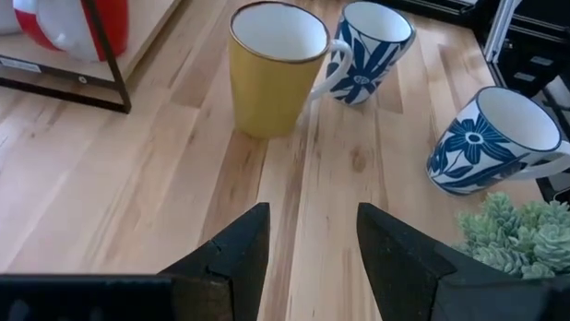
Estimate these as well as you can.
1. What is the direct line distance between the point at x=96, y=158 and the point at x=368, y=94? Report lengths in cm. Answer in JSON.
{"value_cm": 32.6}
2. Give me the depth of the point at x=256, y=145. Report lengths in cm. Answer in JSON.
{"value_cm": 34.4}
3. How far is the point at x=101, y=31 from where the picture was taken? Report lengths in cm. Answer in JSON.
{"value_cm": 25.7}
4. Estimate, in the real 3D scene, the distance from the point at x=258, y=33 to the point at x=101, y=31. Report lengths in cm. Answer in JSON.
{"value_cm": 13.5}
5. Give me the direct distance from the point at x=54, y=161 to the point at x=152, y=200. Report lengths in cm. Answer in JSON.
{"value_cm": 10.3}
